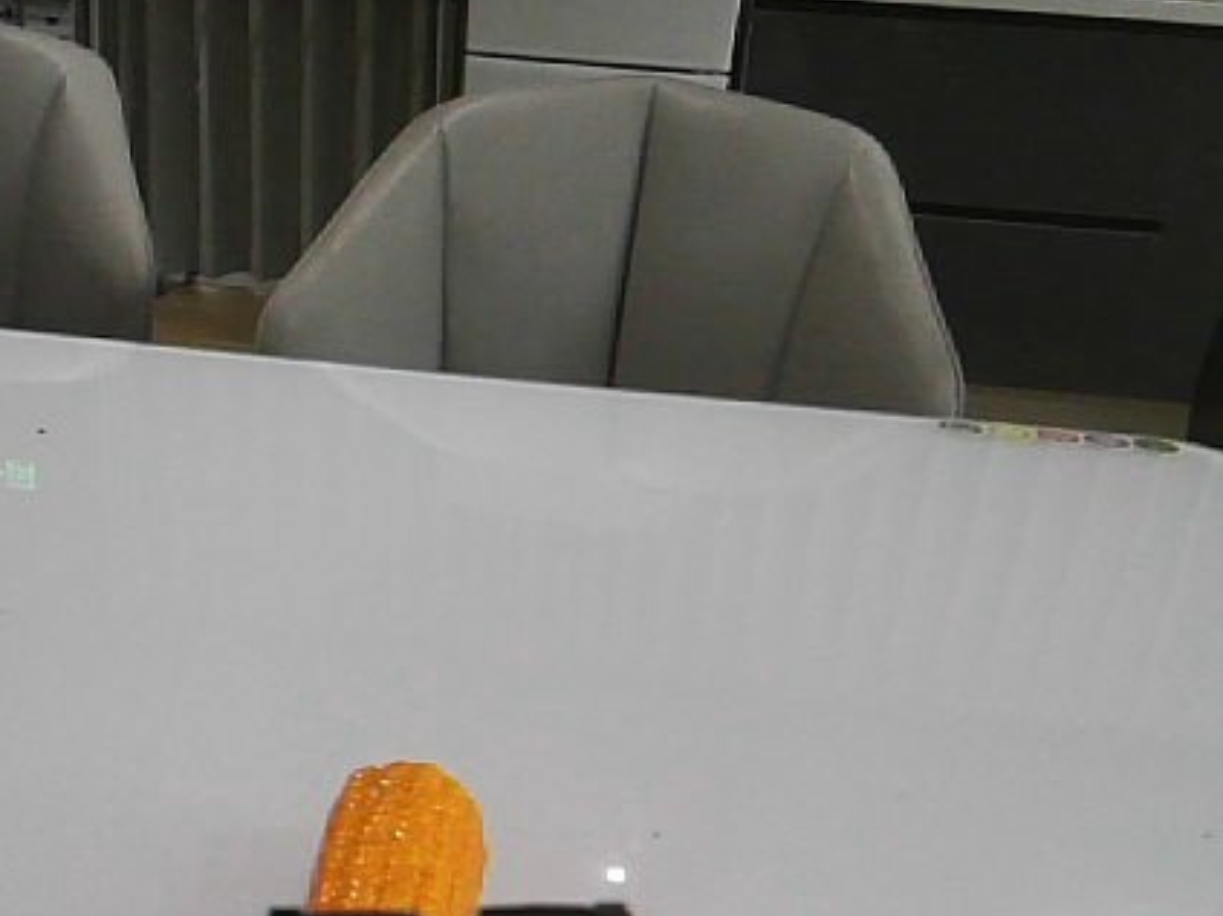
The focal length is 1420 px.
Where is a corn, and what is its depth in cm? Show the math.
Location: (400, 845)
Edge pixels: (322, 850), (478, 893)
Size in the image = √((478 - 322)² + (893 - 850)²) = 162 px
Actual size ≈ 4.2 cm
Depth = focal length × actual size / size in the image = 1420 × 4.2 / 162 = 36.8 cm
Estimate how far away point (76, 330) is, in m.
1.120
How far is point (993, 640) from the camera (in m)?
0.598
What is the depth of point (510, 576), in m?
0.625
